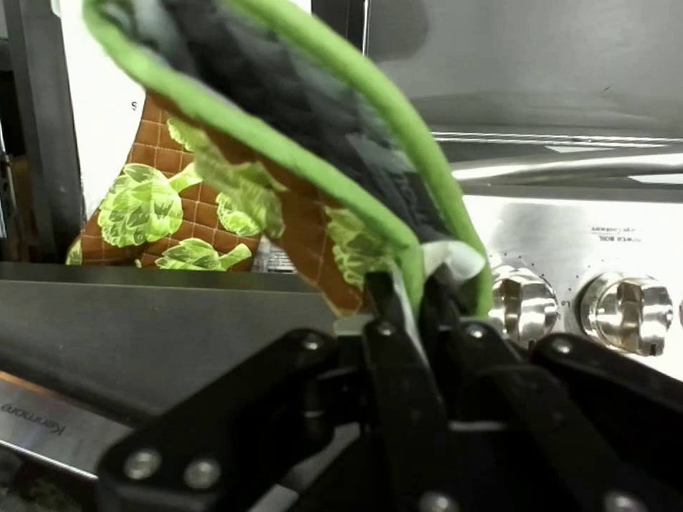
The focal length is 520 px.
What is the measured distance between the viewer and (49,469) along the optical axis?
358 mm

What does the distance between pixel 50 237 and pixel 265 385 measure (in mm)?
430

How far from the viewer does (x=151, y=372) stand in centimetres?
42.2

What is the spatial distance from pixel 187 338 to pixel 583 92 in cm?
110.9

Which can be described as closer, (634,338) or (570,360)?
(570,360)

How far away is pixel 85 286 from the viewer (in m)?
0.39

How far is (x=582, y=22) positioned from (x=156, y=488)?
1309 mm

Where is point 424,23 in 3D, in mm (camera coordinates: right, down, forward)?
(177, -502, 1136)

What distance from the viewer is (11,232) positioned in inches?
19.28

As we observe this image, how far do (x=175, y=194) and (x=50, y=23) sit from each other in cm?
17.5

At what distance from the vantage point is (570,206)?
1.084 feet

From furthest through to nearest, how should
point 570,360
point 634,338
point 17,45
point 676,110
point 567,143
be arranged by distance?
point 676,110
point 567,143
point 17,45
point 634,338
point 570,360

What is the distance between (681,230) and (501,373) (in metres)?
0.29

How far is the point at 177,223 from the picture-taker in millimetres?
489

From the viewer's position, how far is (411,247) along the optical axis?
0.474ft

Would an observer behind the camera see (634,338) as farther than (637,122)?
No

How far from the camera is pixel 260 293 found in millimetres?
398

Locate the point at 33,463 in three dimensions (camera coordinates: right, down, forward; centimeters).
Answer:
(-21.8, 14.7, 35.7)

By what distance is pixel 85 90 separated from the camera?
46.5 cm

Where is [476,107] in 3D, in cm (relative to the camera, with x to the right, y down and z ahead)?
(30.2, -33.5, 119.8)

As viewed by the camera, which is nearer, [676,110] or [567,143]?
[567,143]

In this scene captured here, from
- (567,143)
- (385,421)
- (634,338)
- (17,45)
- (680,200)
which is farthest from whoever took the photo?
(567,143)

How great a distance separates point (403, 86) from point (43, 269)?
0.94 m
